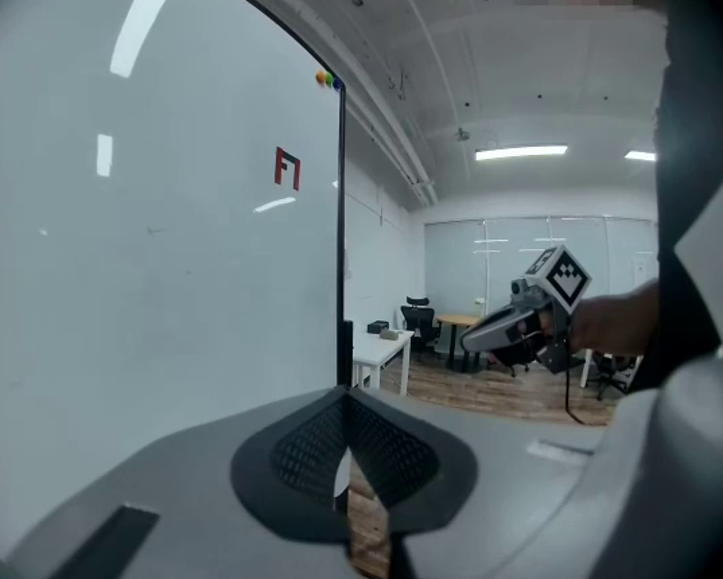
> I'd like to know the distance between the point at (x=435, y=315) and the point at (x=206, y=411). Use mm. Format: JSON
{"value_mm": 3510}
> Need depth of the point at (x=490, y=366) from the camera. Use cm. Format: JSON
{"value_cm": 278.1}
